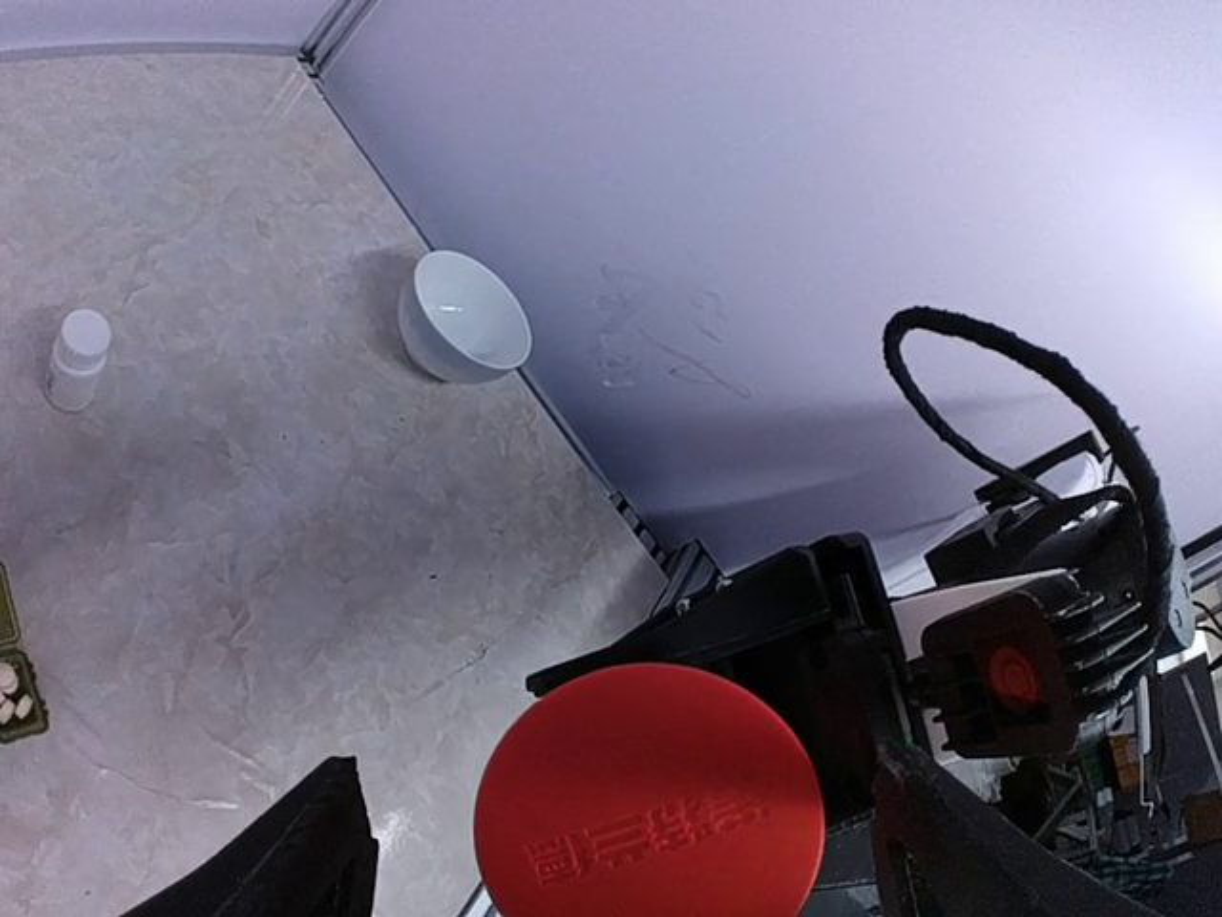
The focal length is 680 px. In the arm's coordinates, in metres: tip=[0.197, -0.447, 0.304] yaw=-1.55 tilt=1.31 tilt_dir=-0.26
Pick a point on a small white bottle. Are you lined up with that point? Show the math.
Small white bottle: pixel (79, 354)
Going straight down, the gripper lands at: (621, 793)
Offset right in the image: about -0.148 m
Offset up in the image: about 0.196 m
Image right, in the arm's axes = (cos(yaw), sin(yaw)) = (cos(-1.55), sin(-1.55)) = (0.021, -1.000)
Image up, in the arm's axes = (-sin(yaw), cos(yaw)) = (1.000, 0.021)
Move = offset right * image right + offset up * image up = -0.148 * (0.021, -1.000) + 0.196 * (1.000, 0.021) = (0.193, 0.152) m
Target = tip + move = (0.197, -0.447) + (0.193, 0.152) = (0.390, -0.295) m
Length of the move = sqrt(0.193^2 + 0.152^2) = 0.246 m
Lined up (within 0.02 m)? 0.246 >= 0.02, so no
